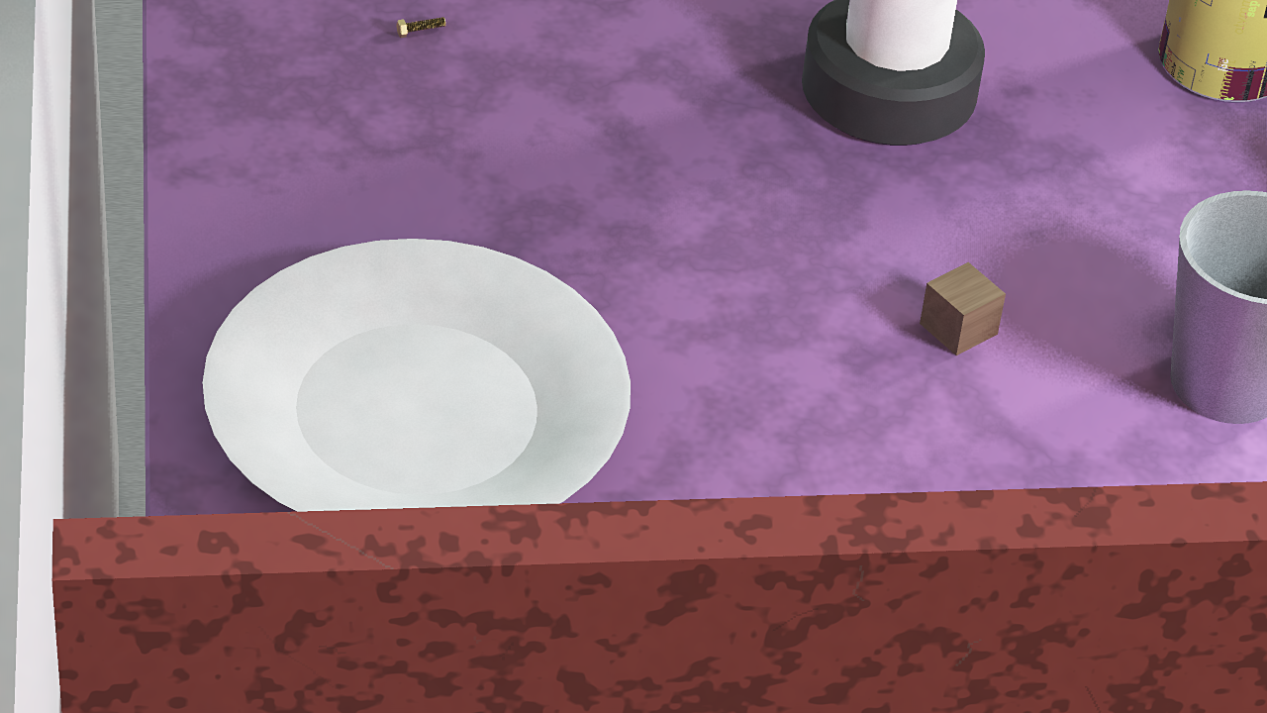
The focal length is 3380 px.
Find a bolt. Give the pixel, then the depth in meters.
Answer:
(419,26), 1.664 meters

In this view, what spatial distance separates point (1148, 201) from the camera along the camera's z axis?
1615 mm

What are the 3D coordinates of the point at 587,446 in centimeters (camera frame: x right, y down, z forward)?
(-2.0, 3.8, 145.1)

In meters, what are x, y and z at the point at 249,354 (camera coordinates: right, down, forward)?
(-0.168, -0.001, 1.479)

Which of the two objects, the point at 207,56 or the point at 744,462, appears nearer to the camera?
the point at 744,462

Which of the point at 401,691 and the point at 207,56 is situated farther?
the point at 207,56

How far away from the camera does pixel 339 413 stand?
57.90 inches

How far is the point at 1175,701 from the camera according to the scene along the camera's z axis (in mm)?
883

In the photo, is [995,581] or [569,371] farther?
[569,371]

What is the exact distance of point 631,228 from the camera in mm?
1576

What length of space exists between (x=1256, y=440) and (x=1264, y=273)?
0.076m

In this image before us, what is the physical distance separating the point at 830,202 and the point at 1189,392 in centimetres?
20.0

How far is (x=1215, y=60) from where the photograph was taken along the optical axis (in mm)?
1653

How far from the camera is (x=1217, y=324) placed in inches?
57.68

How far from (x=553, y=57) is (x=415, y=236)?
0.488ft

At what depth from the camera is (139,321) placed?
7.989 ft

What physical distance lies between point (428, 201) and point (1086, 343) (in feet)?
1.023

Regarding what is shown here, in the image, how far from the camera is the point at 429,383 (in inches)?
58.56
